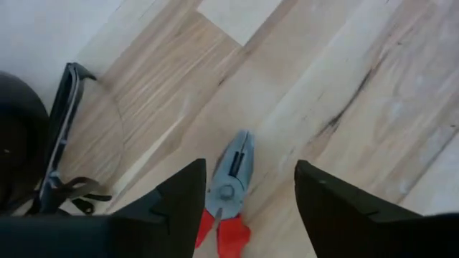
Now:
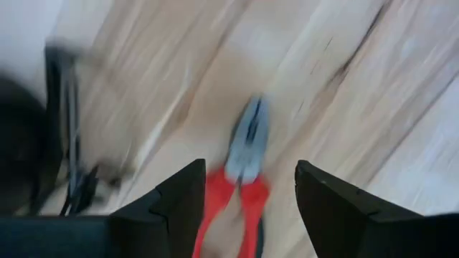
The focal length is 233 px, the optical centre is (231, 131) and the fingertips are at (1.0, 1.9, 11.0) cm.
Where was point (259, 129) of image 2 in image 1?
[245, 161]
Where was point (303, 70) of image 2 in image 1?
[295, 116]
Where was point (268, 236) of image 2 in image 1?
out of view
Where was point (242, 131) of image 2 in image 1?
[226, 160]
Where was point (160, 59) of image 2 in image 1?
[164, 89]
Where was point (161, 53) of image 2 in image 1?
[166, 84]
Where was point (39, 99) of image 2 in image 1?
[45, 107]
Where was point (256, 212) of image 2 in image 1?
[234, 253]
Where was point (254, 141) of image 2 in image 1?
[239, 174]
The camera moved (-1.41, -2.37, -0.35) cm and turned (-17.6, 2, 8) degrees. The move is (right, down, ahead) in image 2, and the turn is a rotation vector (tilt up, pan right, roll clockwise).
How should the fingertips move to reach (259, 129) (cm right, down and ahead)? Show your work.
Same point in image 1: (245, 161)
Lens distortion: small
Without the rotation = (245, 161) rotated by (17.6, -2, -8) degrees = (236, 87)
Disparity in y = 87 - 129 = -42 px
Pixels from centre = 87 - 131 = -44 px
Depth = (focal length * move down - pixels from centre * move ahead) / disparity = (233 * (-2.37) - (-44) * (-0.35)) / (-42) = (-552.21 - 15.4) / (-42) = -567.61 / (-42) = 13.5 cm
Right of the camera = (x - centre x) * depth / focal length = (259 - 231) * 13.5 / 233 = 1.6 cm
Down from the camera = (y - centre y) * depth / focal length = (129 - 131) * 13.5 / 233 = -0.1 cm
Offset = (right, down, depth) - fingertips = (1.6, -0.1, 13.5) - (1.0, 1.9, 11.0) = (0.6, -2.0, 2.5) cm
Between the fingers? no
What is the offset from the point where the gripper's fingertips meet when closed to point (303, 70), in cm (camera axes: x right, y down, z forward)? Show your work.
Same point in image 1: (295, 116)
Lens distortion: small
Without the rotation = (295, 116) rotated by (17.6, -2, -8) degrees = (283, 32)
Disparity in y = 32 - 70 = -38 px
Pixels from centre = 32 - 131 = -99 px
Depth = (focal length * move down - pixels from centre * move ahead) / disparity = (233 * (-2.37) - (-99) * (-0.35)) / (-38) = (-552.21 - 34.65) / (-38) = -586.86 / (-38) = 15.4 cm
Right of the camera = (x - centre x) * depth / focal length = (303 - 231) * 15.4 / 233 = 4.8 cm
Down from the camera = (y - centre y) * depth / focal length = (70 - 131) * 15.4 / 233 = -4.0 cm
Offset = (right, down, depth) - fingertips = (4.8, -4.0, 15.4) - (1.0, 1.9, 11.0) = (3.8, -5.9, 4.4) cm
Between the fingers? no
